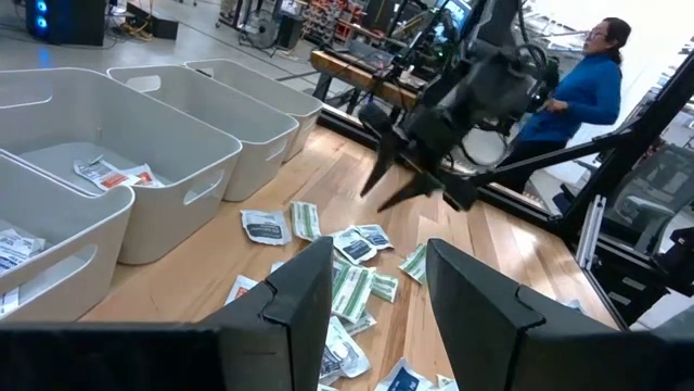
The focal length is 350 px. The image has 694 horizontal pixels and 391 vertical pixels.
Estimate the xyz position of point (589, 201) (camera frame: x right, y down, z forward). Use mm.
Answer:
(488, 6, 710)

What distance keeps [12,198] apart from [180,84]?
0.287m

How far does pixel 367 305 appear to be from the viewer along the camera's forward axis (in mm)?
339

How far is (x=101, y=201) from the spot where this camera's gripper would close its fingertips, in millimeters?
210

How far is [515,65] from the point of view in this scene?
0.385 meters

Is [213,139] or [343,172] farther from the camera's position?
[343,172]

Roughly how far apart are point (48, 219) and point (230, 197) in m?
0.163

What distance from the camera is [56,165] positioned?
333 mm

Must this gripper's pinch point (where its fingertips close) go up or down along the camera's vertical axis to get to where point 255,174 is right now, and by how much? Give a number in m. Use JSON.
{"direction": "up", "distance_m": 0.046}

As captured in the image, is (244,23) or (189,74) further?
(244,23)

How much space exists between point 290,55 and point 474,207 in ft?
12.318

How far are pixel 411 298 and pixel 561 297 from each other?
28.0 cm

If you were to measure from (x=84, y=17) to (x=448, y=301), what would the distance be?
347.2cm

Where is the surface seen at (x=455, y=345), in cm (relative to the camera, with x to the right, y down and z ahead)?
(2.5, 3.5, 8.4)

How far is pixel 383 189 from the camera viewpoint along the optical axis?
586mm

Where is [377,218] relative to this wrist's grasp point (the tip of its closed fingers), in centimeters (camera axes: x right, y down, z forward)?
(3.0, 1.0, 39.3)

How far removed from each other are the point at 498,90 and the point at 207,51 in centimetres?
406.8

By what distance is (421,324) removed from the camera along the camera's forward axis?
34.6 cm

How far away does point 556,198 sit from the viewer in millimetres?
776

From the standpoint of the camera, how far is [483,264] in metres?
0.085

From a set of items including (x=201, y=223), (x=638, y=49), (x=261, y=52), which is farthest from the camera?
(x=261, y=52)

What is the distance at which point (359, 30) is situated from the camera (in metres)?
3.137

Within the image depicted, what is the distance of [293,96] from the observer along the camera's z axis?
591 mm

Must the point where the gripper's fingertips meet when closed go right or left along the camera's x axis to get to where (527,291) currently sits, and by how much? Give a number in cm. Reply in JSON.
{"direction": "right", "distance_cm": 2.6}

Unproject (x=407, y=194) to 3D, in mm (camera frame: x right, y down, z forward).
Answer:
(74, -5, 453)

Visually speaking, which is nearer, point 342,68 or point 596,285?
point 596,285

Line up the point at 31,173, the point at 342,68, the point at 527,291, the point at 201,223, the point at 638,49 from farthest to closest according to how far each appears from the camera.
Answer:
the point at 638,49
the point at 342,68
the point at 201,223
the point at 31,173
the point at 527,291
